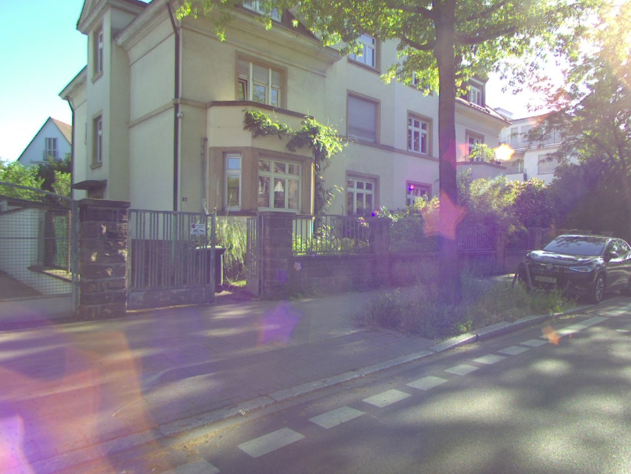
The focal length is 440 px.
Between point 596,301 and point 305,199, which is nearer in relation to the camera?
point 596,301

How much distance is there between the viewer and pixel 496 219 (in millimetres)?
16510

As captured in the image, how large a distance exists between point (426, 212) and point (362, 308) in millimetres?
5485

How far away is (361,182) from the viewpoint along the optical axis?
19.7 m

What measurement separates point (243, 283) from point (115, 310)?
3.83 meters

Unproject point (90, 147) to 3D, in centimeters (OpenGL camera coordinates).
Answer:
(-880, 338, -1772)

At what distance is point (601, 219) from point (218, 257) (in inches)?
954

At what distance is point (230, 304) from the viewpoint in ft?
27.5

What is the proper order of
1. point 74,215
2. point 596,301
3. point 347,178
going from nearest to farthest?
point 74,215
point 596,301
point 347,178

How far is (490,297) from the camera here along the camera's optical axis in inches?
316

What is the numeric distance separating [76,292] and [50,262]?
8.83 feet

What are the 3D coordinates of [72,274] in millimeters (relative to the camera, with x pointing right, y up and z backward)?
(-4308, -636, -8030)

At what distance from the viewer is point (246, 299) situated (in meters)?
9.13

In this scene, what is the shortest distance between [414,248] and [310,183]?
416 cm

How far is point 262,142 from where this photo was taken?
13617 mm

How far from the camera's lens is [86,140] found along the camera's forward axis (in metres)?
18.2

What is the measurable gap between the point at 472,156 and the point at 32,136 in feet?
172

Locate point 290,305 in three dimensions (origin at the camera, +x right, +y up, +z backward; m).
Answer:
(-0.46, -1.24, -8.42)

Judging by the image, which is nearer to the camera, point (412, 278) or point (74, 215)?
point (74, 215)

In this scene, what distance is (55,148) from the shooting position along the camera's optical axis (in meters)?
54.2

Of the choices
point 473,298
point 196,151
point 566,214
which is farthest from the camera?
point 566,214

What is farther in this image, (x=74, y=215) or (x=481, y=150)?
(x=481, y=150)

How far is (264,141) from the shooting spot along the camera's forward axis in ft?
44.9
